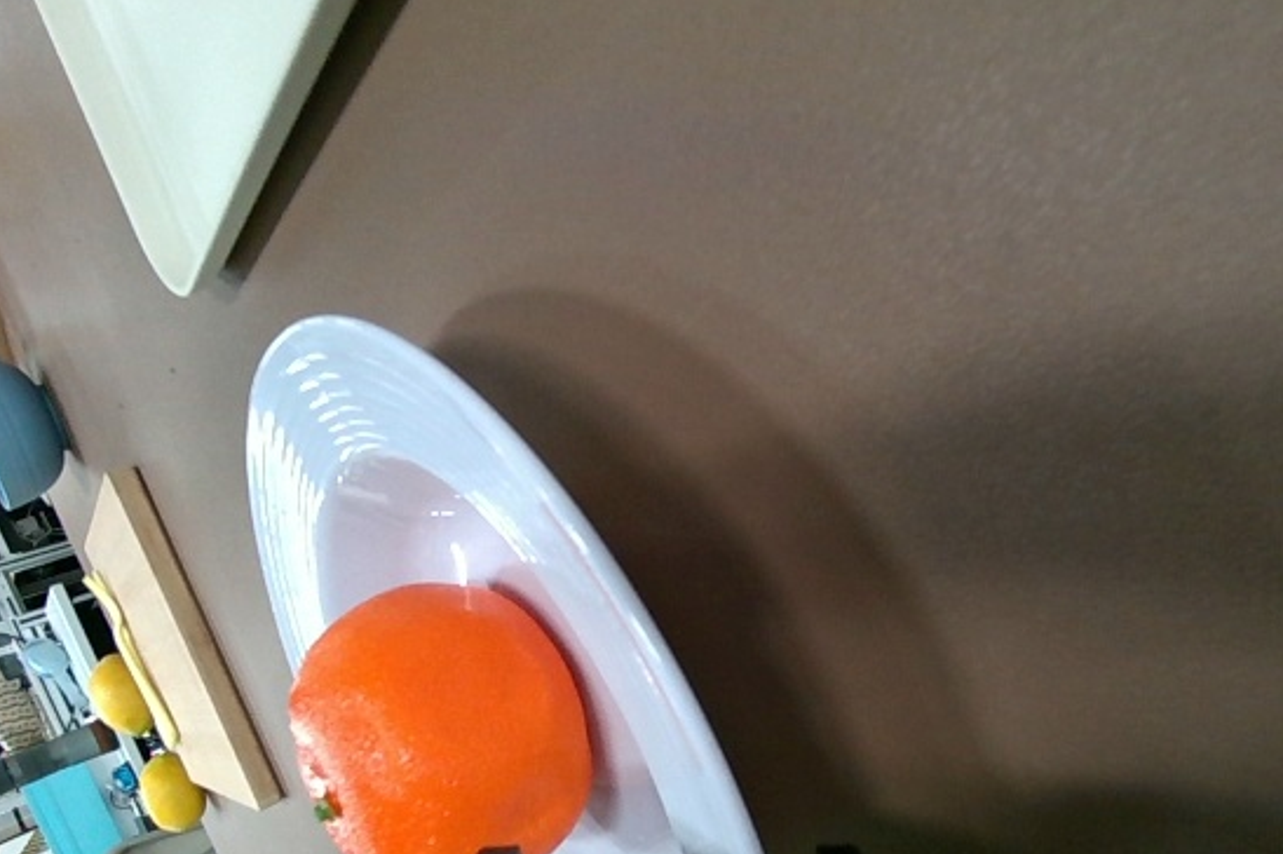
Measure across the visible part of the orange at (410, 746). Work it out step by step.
True size: about 6.3 cm
Opposite edges: (309, 786), (576, 683)
Size in pixels = sqrt((576 - 309)^2 + (786 - 683)^2) = 286 px
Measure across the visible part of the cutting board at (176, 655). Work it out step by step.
True size: about 23.4 cm
Opposite edges: (101, 488), (242, 800)
Size in pixels = sqrt((242 - 101)^2 + (800 - 488)^2) = 342 px
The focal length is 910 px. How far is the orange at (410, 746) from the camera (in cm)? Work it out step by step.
Distance from the camera = focal length * true size / size in pixels = 910 * 6.3 / 286 = 20.0 cm
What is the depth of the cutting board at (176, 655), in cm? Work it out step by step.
Distance from the camera = focal length * true size / size in pixels = 910 * 23.4 / 342 = 62.3 cm
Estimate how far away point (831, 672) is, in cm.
15.9
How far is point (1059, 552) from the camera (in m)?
0.119
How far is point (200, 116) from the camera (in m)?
0.270
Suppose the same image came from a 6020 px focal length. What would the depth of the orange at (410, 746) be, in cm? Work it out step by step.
Distance from the camera = focal length * true size / size in pixels = 6020 * 6.3 / 286 = 132.6 cm
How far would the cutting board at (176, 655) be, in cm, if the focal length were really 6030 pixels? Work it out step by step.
Distance from the camera = focal length * true size / size in pixels = 6030 * 23.4 / 342 = 412.6 cm
